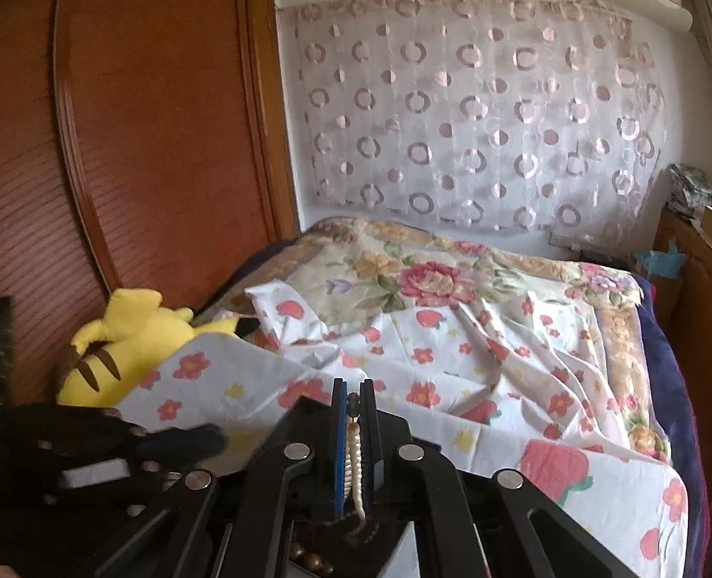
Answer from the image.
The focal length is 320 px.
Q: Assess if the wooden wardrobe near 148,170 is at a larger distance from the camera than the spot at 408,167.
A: no
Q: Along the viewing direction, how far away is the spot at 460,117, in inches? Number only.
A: 60.5
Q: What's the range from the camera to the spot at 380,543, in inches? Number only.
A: 5.9
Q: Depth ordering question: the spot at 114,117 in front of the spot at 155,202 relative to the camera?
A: yes
